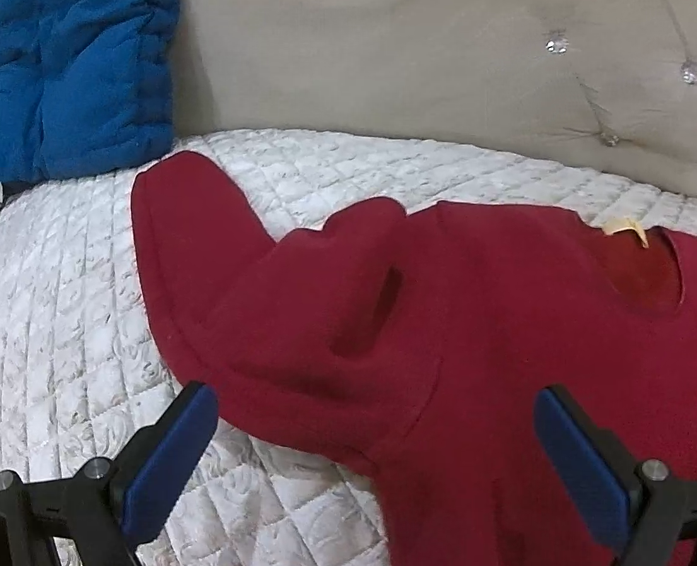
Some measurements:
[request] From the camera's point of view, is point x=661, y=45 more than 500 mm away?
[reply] no
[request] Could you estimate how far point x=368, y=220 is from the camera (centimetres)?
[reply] Point x=368, y=220 sits about 19.3 cm away.
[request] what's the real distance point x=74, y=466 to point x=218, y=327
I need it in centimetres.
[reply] It's about 13.5 cm.
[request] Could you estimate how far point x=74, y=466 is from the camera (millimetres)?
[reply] Around 168 mm.
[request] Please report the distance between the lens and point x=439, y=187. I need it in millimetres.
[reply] 320 mm.
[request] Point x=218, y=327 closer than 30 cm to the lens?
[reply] yes
